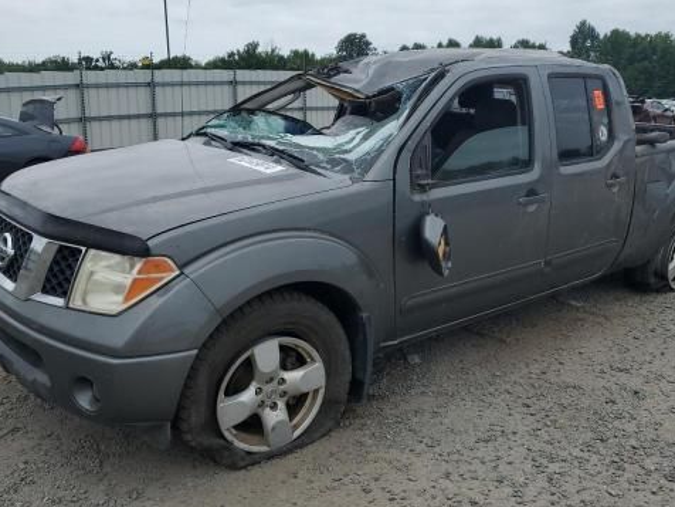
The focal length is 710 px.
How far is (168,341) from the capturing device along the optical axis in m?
2.57

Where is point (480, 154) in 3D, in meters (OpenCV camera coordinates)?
(0.73, -0.51, 3.62)

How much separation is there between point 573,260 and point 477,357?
0.82 meters

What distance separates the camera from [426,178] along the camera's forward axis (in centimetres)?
334

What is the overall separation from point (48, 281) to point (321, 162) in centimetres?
128

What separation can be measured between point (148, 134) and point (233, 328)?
57.2ft

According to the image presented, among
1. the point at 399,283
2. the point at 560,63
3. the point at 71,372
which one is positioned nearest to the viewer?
the point at 71,372

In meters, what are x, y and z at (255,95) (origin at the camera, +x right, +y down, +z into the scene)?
(-0.50, -0.97, 4.38)

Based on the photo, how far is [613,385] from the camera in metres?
3.77

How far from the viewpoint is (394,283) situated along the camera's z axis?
328 centimetres

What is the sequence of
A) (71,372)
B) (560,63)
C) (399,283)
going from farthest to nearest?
(560,63)
(399,283)
(71,372)

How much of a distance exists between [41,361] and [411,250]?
1626 millimetres

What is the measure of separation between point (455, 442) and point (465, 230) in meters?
1.02

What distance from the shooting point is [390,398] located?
3634mm

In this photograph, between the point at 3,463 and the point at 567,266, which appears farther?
the point at 567,266

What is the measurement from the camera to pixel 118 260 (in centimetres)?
259

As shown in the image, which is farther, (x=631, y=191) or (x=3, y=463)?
(x=631, y=191)

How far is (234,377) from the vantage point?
288 cm

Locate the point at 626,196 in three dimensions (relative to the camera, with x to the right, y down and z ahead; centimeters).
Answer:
(184, -36, 447)

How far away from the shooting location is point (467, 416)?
343 centimetres

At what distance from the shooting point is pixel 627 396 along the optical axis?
3639mm

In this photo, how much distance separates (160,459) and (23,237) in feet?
3.54

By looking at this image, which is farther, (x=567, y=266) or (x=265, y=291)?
(x=567, y=266)
